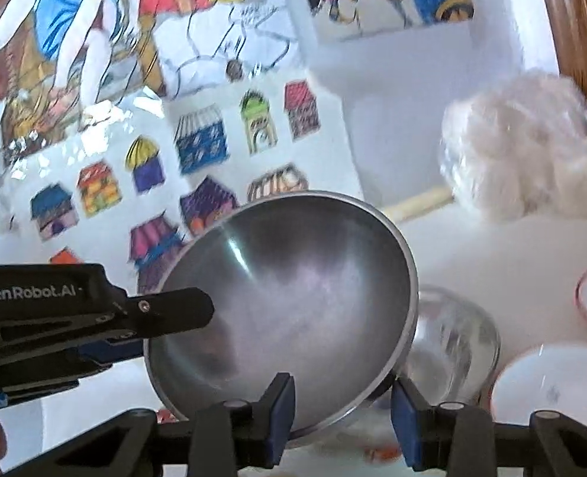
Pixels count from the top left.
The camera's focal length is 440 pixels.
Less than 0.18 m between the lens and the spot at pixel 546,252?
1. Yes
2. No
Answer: 2.
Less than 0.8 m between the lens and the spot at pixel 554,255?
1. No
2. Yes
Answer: 2.
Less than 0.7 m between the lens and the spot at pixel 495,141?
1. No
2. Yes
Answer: 2.
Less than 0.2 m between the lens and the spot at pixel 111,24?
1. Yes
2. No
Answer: 2.
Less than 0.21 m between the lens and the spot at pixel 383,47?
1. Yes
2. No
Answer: 2.
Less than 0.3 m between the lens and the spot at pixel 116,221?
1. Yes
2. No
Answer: 2.
